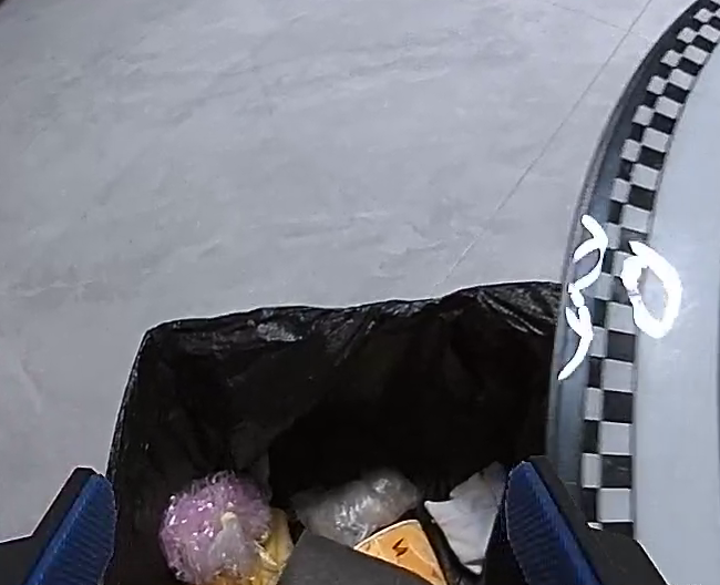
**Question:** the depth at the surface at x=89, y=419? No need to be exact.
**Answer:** 75 cm from the camera.

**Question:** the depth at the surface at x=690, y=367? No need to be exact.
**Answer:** 23 cm from the camera.

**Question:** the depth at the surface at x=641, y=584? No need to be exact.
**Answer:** 8 cm from the camera.

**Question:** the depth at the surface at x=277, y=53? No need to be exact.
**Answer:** 102 cm from the camera.

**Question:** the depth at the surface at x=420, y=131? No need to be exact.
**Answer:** 88 cm from the camera.

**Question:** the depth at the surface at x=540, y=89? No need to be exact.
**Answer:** 89 cm from the camera.

